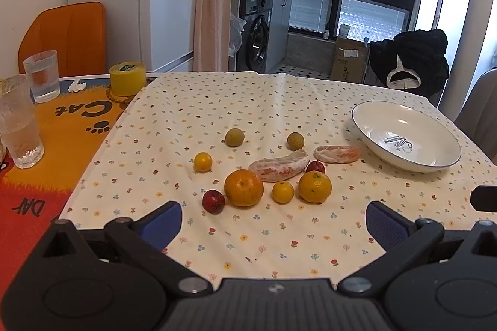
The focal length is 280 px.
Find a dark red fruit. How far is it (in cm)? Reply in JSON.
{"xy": [214, 202], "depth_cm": 28.8}
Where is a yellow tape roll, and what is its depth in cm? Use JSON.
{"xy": [128, 76], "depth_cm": 49.2}
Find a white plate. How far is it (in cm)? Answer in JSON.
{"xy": [408, 139], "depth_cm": 47.3}
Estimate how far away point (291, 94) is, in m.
0.590
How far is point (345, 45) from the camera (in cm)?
255.5
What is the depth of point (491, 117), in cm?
101.0
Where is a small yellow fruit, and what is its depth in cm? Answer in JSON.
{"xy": [283, 191], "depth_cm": 31.5}
